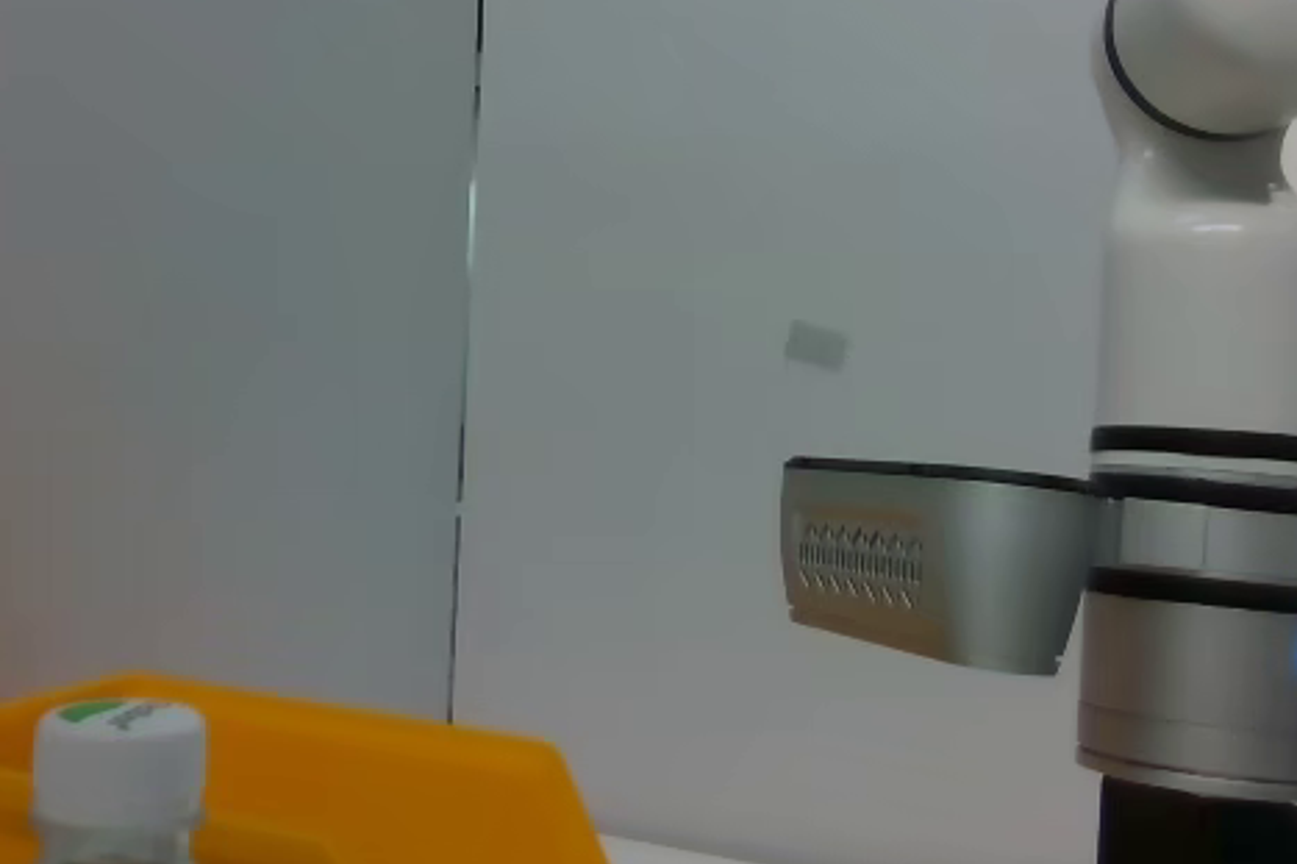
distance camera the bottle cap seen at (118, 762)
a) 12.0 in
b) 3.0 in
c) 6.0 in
a
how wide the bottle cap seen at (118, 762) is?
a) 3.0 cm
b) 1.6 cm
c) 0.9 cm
a
